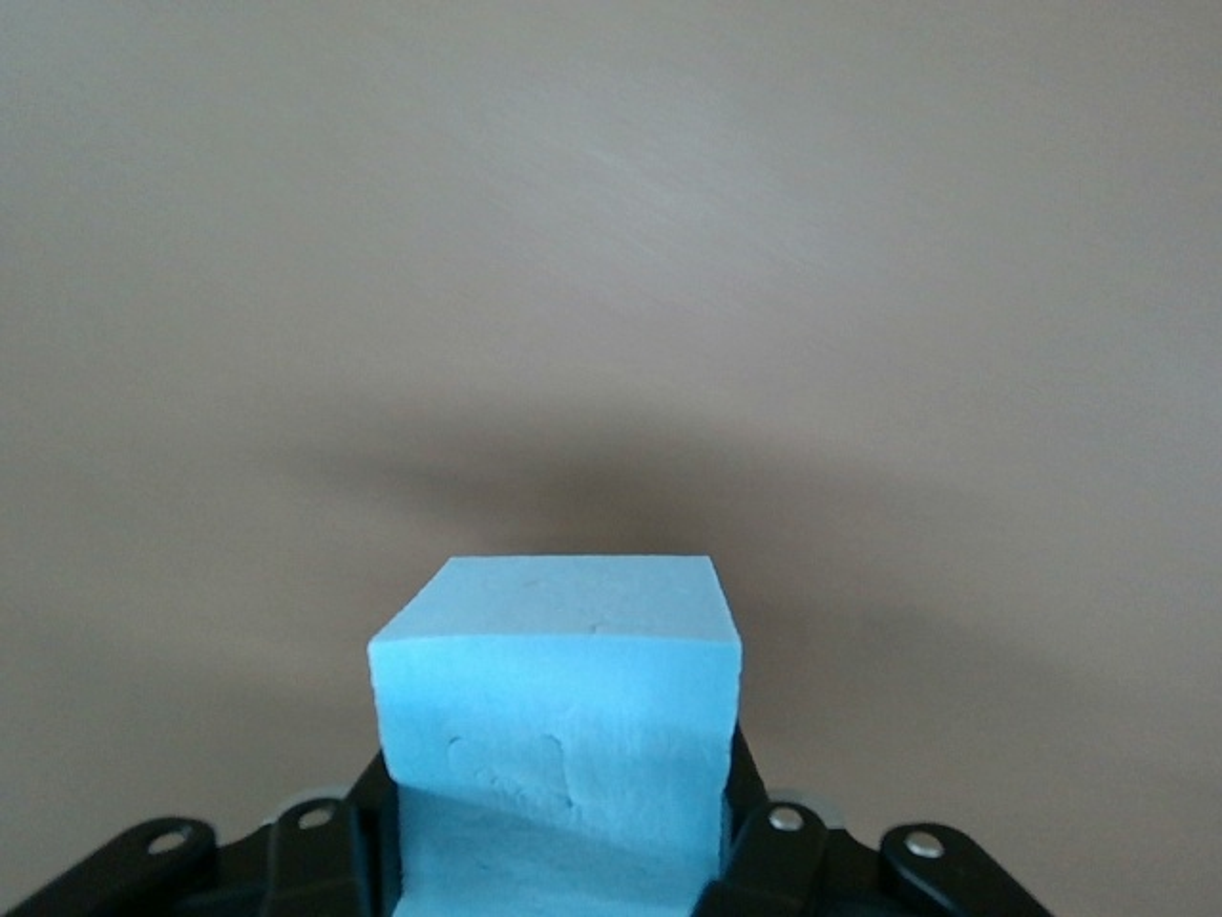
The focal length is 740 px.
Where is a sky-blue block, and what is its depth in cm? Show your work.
Pixel: (558, 692)
Edge pixels: (380, 736), (730, 736)
Size in pixels = 730 − 380 = 350 px
True size ≈ 5.8 cm
Distance from the camera = focal length × true size / size in pixels = 740 × 5.8 / 350 = 12.3 cm
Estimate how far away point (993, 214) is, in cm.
21.7
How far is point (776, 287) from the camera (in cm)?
22.3
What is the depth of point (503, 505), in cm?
23.9
